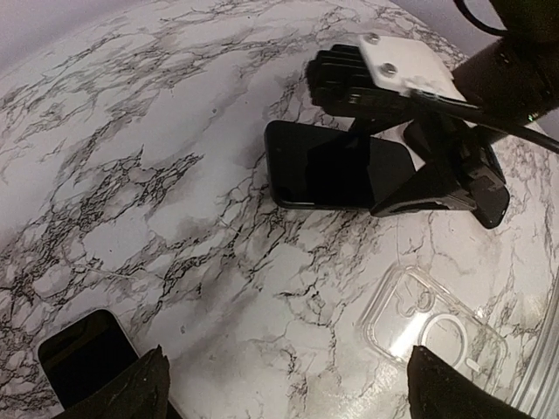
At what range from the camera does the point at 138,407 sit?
0.073m

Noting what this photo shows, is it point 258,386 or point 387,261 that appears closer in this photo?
point 258,386

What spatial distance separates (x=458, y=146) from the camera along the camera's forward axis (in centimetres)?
14.5

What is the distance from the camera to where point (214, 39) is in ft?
1.058

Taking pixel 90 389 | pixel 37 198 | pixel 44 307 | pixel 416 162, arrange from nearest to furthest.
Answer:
pixel 90 389, pixel 44 307, pixel 37 198, pixel 416 162

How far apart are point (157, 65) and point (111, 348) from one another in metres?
0.294

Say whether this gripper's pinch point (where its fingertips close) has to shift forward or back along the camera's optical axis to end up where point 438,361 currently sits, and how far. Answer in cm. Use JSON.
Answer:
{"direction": "back", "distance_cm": 1.7}

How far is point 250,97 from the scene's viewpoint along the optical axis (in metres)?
0.286

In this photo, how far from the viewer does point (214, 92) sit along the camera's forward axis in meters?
0.282

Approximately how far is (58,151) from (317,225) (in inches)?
10.05

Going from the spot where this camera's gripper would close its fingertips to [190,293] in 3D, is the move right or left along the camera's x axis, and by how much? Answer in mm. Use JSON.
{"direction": "left", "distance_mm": 68}

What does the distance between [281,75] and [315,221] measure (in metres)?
0.180

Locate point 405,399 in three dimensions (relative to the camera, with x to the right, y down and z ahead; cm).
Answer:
(9.5, 14.5, 18.8)

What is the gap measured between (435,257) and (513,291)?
0.118 m

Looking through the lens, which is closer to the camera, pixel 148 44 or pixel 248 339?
pixel 248 339

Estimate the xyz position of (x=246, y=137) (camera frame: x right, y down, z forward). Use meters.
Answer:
(-0.035, -0.072, 0.263)

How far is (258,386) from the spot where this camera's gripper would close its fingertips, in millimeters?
109

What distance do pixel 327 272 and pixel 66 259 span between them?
20.9 cm

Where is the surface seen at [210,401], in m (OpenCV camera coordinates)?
(-0.051, 0.126, 0.169)

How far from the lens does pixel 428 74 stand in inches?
4.93

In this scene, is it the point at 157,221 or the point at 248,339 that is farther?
the point at 157,221

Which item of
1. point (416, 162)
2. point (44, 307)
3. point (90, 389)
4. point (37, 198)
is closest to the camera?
point (90, 389)

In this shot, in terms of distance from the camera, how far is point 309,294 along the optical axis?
0.213 m

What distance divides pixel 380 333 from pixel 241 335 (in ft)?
0.348

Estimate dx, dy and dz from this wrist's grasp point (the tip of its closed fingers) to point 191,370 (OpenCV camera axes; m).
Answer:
(-0.065, 0.053, 0.083)

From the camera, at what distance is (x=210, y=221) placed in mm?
224

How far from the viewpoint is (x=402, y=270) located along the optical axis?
23.4 cm
